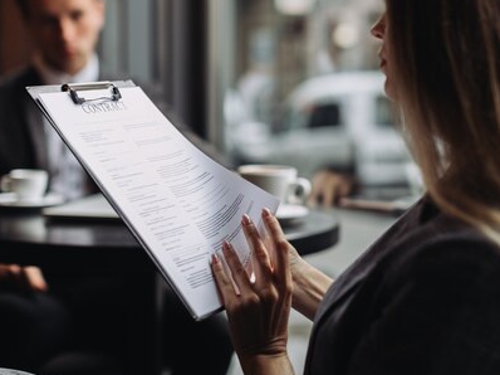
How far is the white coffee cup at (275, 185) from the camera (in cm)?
175.5
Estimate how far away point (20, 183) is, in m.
1.975
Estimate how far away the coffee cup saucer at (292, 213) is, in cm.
173.1
